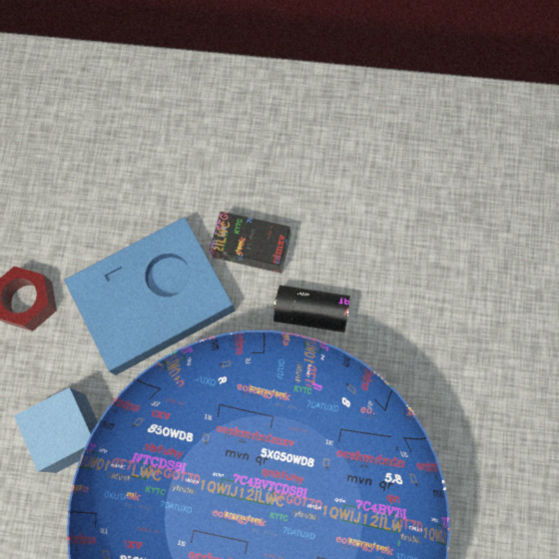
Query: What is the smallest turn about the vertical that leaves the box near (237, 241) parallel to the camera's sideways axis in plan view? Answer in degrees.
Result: 14°
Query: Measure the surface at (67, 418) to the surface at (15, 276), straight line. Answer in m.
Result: 0.114 metres
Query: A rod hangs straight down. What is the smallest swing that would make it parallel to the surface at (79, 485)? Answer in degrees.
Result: 8°
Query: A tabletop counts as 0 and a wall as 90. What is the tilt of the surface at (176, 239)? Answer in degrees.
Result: 0°
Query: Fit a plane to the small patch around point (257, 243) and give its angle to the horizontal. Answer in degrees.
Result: 0°
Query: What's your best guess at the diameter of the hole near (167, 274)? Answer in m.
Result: 0.032 metres
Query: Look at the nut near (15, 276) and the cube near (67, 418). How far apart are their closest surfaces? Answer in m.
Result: 0.059 metres
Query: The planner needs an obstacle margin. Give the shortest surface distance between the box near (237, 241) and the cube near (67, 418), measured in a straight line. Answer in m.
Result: 0.132 metres
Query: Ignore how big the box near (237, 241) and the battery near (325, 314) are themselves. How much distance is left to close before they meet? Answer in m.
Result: 0.012 metres
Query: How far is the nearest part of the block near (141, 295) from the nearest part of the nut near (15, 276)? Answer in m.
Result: 0.013 metres
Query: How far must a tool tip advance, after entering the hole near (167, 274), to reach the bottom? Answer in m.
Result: 0.011 metres
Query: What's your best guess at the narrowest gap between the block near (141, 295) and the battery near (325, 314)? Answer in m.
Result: 0.028 metres
